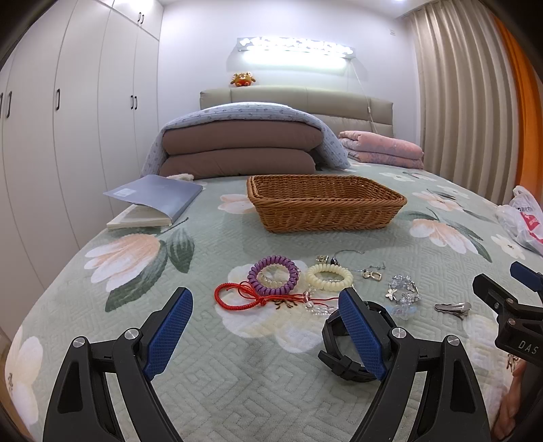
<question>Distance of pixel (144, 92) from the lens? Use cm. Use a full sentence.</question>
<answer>Pixel (144, 92) has a depth from the camera of 136.1 cm.</answer>
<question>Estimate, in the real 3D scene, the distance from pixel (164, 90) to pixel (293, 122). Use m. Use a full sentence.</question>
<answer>The straight-line distance between pixel (164, 90) and pixel (293, 122) is 1.774 m.</answer>
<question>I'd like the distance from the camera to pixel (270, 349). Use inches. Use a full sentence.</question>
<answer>From the lens, pixel (270, 349) is about 6.3 in away.</answer>
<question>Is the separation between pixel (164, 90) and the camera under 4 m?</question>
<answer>yes</answer>
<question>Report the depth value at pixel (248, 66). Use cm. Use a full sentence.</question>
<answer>From where the picture was taken, pixel (248, 66) is about 156.8 cm away.</answer>
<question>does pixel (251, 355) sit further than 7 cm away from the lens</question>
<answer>yes</answer>
